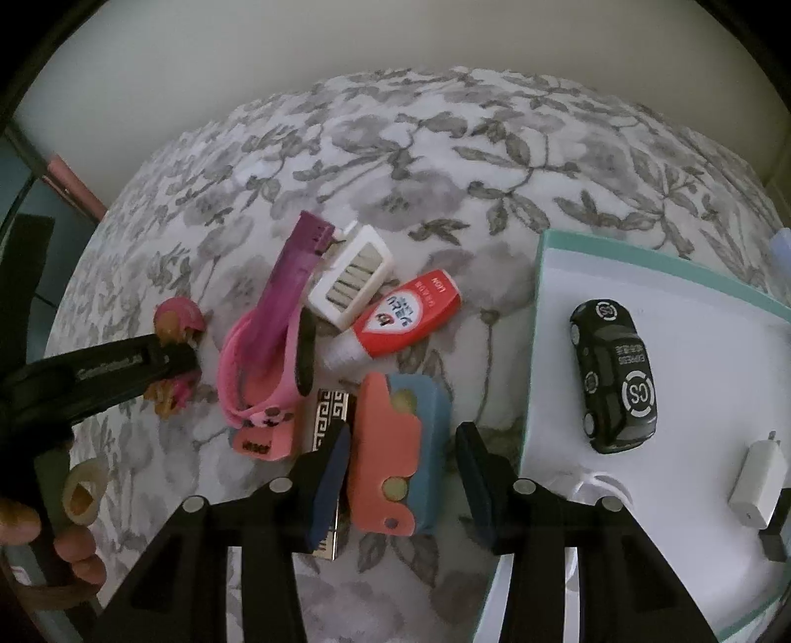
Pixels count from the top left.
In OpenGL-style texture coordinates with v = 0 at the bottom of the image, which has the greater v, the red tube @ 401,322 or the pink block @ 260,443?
the red tube
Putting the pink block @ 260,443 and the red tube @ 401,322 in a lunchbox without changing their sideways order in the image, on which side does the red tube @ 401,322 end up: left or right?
right
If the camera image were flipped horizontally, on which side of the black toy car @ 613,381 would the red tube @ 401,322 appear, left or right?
right
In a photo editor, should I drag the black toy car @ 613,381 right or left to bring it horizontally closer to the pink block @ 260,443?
left
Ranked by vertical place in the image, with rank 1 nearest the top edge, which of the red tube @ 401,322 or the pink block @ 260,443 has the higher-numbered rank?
the pink block
